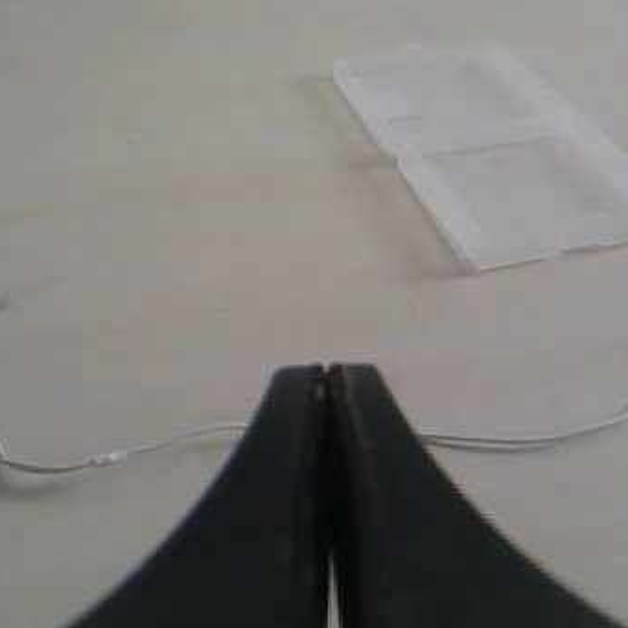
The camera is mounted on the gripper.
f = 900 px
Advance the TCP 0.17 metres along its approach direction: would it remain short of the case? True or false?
true
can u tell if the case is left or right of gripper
right
